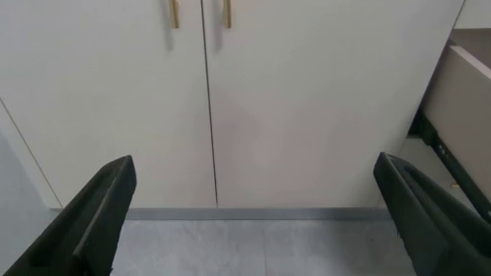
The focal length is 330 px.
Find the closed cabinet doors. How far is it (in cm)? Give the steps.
Location: (214, 97)
Edge pixels: (210, 102), (419, 102)
Size in the image = 419 - 210 = 209 px
Real size: about 40.2 cm
Depth = focal length * real size / size in the image = 330 * 40.2 / 209 = 63.5 cm
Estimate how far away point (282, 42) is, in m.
0.54
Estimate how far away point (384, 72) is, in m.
0.58
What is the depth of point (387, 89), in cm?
60.2
